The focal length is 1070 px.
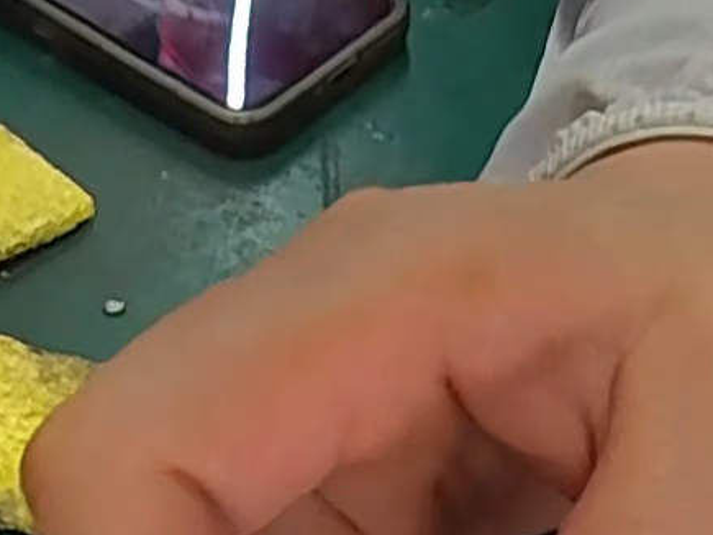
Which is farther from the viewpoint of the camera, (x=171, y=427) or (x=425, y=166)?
(x=425, y=166)

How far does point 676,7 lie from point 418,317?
11.8 cm

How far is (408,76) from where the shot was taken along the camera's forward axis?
11.65 inches

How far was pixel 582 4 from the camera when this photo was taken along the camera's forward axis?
257 mm

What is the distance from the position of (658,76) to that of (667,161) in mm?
21

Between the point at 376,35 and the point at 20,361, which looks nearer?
the point at 20,361

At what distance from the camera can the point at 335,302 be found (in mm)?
104

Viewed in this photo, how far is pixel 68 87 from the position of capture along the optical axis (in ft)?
0.91

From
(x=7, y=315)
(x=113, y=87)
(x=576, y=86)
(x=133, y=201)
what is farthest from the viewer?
(x=113, y=87)

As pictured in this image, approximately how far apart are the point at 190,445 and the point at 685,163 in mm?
97

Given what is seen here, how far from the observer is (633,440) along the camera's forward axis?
10.7 centimetres

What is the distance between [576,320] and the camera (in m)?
0.11

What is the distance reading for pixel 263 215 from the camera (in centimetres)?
25.3

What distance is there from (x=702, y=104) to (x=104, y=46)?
16.2cm

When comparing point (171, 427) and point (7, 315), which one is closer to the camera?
point (171, 427)

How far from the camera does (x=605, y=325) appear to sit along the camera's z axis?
0.375ft

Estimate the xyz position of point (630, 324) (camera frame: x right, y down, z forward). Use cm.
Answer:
(2.9, 0.6, 11.5)

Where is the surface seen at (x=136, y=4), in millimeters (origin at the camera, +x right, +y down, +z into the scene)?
(-59, -71, 285)

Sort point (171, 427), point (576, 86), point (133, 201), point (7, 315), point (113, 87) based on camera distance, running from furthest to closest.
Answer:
point (113, 87) > point (133, 201) > point (7, 315) > point (576, 86) > point (171, 427)

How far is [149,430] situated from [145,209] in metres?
0.16

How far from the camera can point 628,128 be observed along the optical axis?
168mm

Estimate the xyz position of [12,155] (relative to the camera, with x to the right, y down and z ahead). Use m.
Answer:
(-0.082, -0.027, 0.250)
